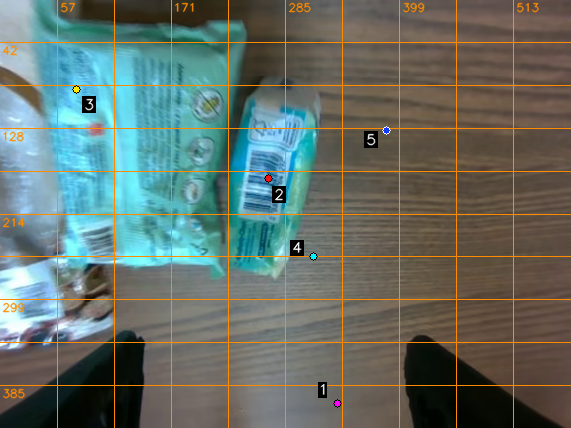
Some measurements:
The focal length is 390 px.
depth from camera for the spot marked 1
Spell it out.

Thirty centimetres

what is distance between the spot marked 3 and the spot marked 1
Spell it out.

Twenty-eight centimetres

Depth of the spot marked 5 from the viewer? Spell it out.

Nineteen centimetres

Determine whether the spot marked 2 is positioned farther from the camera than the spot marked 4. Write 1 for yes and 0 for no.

0

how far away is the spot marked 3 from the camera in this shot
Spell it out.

Fourteen centimetres

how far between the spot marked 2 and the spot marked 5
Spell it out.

Eight centimetres

